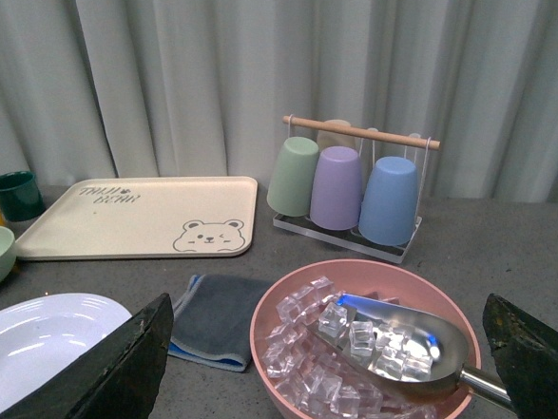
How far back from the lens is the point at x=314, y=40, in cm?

67.3

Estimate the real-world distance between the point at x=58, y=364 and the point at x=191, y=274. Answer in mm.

200

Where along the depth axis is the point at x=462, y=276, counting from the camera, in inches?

21.5

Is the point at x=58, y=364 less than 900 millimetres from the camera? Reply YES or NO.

YES

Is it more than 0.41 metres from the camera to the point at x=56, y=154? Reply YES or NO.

YES

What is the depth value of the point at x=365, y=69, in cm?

66.3

